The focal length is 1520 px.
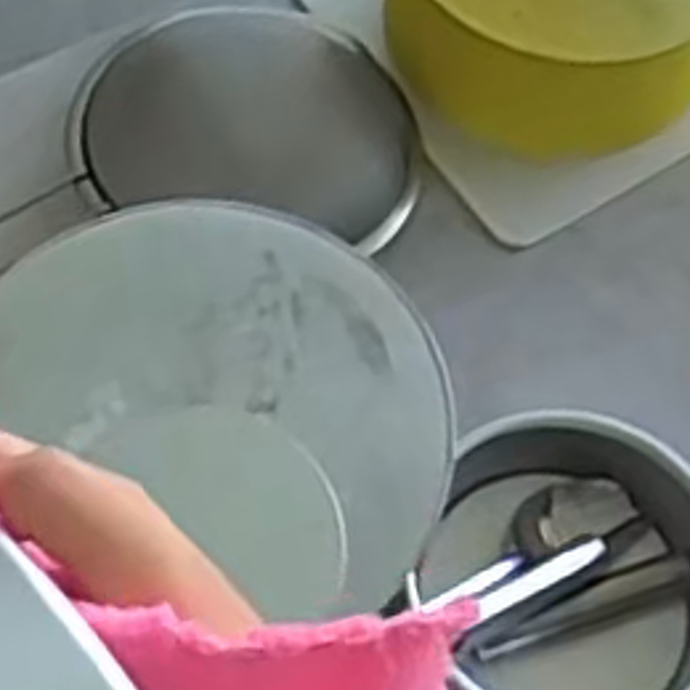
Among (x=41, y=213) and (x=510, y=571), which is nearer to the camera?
(x=510, y=571)

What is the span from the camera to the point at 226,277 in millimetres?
649

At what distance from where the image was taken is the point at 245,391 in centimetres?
62.8

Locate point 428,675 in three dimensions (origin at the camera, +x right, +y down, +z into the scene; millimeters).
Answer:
(15, 59, 281)

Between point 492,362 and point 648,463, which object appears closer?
point 648,463

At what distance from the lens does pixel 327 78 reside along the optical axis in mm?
774

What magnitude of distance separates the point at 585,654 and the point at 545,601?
0.035 m

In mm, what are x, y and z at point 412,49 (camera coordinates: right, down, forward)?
(36, -156, 796)

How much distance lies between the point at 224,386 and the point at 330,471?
0.057 m

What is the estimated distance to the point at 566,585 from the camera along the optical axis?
0.653m

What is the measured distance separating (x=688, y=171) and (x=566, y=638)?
0.246 m

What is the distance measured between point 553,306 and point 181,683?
1.685ft

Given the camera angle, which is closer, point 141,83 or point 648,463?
point 648,463

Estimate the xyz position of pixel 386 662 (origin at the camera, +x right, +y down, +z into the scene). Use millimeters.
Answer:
(7, 56, 273)

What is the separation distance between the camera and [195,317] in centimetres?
64.1

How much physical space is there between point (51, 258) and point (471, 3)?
0.238 meters

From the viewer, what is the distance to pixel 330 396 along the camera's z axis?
24.87 inches

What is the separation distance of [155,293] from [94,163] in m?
0.123

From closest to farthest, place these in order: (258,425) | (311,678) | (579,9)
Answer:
(311,678) → (258,425) → (579,9)

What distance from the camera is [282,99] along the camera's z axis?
74.7 centimetres

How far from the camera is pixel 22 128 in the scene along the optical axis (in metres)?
0.762

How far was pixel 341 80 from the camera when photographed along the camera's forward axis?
2.550ft

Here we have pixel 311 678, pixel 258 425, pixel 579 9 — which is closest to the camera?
pixel 311 678
